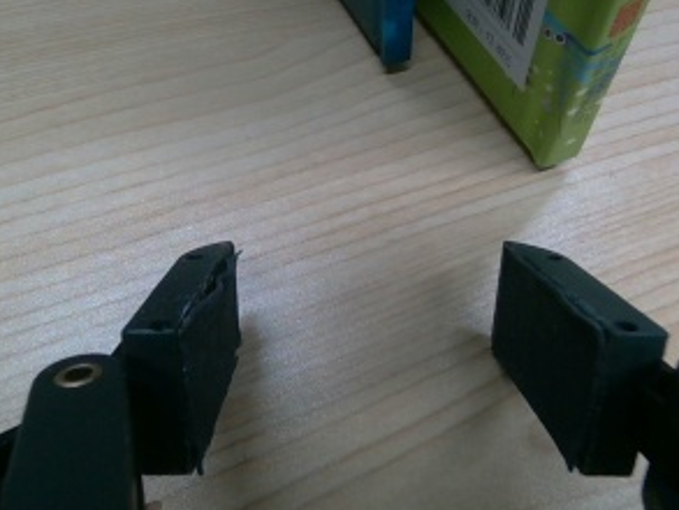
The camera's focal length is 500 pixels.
Prompt: Guess how far the blue book at [371, 12] is from the lens. [centimeters]
Response: The camera is 14.3 centimetres from the blue book at [371, 12].

Prompt: farther from camera: the spot at pixel [675, 59] or the spot at pixel [314, 416]?
Response: My answer is the spot at pixel [675, 59].

Prompt: Estimate how far from the lens the green book at [534, 52] is. [centimeters]
Response: I'd say 11.4 centimetres.

